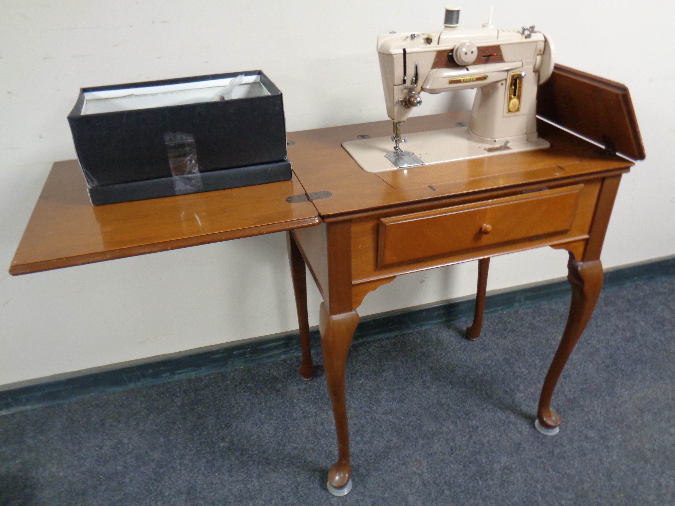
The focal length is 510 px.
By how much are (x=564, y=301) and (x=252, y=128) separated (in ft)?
5.31

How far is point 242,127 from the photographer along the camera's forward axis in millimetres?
1080

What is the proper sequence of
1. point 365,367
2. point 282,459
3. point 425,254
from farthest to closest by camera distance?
1. point 365,367
2. point 282,459
3. point 425,254

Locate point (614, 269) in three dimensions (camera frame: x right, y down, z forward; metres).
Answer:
(1.16, 0.07, 2.17)

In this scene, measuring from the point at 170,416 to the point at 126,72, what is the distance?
1070 mm

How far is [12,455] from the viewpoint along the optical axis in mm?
1582

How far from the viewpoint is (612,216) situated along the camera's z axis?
2011mm

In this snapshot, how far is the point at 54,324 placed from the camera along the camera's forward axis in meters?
1.65

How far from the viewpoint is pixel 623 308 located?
6.87ft

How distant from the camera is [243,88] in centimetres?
127

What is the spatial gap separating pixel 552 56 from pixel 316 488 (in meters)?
1.28

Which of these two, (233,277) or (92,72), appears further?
(233,277)

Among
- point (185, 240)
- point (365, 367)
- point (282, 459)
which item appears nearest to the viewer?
point (185, 240)

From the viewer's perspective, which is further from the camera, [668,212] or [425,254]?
[668,212]

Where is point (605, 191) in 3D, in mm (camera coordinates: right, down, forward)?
(625, -144, 1203)

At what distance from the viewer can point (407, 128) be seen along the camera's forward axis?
1449 millimetres

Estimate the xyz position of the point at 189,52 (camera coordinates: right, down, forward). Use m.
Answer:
(-0.40, -0.54, 1.38)

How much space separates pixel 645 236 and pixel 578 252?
1072 mm

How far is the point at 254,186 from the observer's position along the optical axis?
113cm

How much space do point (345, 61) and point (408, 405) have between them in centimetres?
109

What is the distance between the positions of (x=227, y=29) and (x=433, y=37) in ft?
1.88

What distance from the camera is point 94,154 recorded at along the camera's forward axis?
101 centimetres

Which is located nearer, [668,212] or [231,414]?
[231,414]
